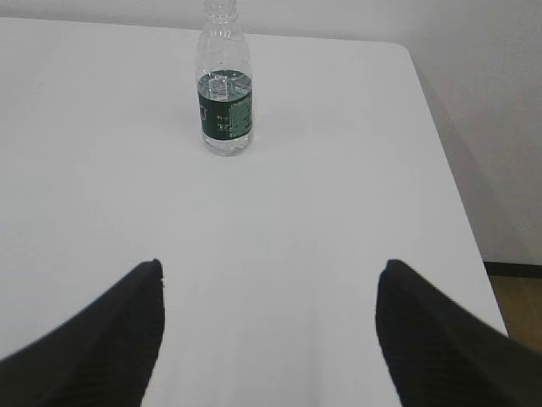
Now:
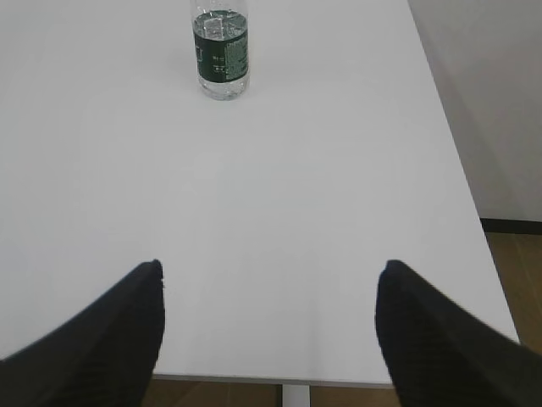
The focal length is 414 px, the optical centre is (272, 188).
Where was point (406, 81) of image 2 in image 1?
[410, 137]
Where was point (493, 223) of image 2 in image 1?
[498, 266]
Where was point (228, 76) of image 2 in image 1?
[231, 134]
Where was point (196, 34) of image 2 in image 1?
[201, 94]
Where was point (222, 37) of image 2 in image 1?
[226, 98]
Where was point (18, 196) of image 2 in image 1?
[13, 261]
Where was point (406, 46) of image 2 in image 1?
[409, 100]
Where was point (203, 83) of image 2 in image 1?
[206, 139]
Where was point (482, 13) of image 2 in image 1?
[483, 65]
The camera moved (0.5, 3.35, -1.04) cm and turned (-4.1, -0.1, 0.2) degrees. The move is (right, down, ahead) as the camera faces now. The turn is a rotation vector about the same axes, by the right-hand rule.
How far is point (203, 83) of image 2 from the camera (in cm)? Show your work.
Match in image 1: (206, 139)
Lens distortion: small
Without the rotation = (206, 139) rotated by (4.1, 0.1, -0.2) degrees = (206, 109)
Parallax in y = 109 - 83 = 26 px
Pixels from centre = 109 - 188 = -79 px
Depth = (focal length * move down - pixels from centre * move ahead) / parallax = (414 * 3.35 - (-79) * (-1.04)) / 26 = (1386.9 - 82.16) / 26 = 1304.74 / 26 = 50.2 cm
